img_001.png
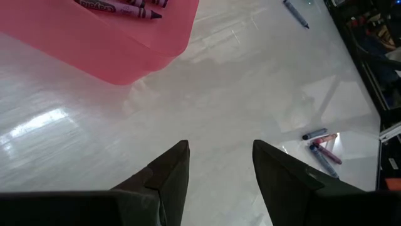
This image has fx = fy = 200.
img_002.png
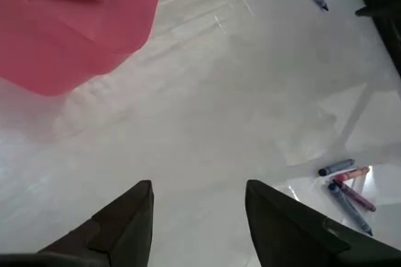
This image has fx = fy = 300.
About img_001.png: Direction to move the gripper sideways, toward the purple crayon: left.
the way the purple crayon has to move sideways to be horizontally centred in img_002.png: left.
